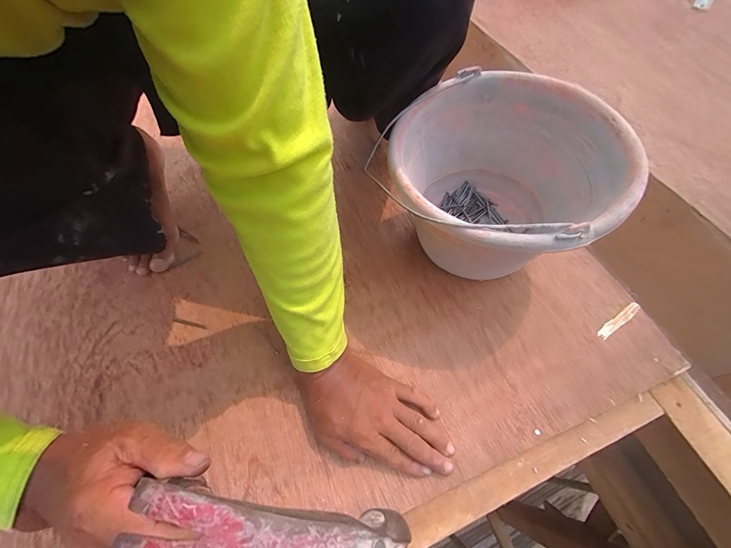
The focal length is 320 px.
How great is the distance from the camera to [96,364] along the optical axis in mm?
411

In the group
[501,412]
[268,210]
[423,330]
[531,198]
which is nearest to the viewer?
[268,210]

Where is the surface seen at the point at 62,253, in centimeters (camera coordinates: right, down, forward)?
(-27.0, -1.8, 28.8)

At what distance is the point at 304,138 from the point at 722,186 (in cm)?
69.8

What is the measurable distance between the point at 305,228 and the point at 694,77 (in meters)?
0.88

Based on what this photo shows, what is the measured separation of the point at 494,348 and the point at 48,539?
0.51 meters

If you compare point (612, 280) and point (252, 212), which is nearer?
point (252, 212)

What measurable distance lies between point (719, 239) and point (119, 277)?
0.89 m

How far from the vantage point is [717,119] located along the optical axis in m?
0.60

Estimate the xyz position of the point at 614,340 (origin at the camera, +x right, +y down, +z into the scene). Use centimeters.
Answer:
(30.6, 8.1, 39.5)

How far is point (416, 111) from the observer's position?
0.36 meters

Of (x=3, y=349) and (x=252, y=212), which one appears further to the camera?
(x=3, y=349)

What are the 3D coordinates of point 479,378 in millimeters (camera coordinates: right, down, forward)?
(134, 123, 380)

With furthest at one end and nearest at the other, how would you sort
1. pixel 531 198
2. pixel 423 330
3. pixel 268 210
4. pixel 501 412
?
1. pixel 531 198
2. pixel 423 330
3. pixel 501 412
4. pixel 268 210

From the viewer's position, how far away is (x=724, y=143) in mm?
572

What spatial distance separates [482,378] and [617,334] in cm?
18.0

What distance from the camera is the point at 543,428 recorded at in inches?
13.92

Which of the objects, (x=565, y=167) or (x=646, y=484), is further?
(x=646, y=484)

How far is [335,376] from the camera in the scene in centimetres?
34.8

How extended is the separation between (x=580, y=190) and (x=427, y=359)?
0.884 feet

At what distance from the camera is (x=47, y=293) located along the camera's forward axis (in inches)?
18.47

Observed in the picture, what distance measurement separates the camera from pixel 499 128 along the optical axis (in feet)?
1.36

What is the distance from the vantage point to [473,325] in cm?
41.0
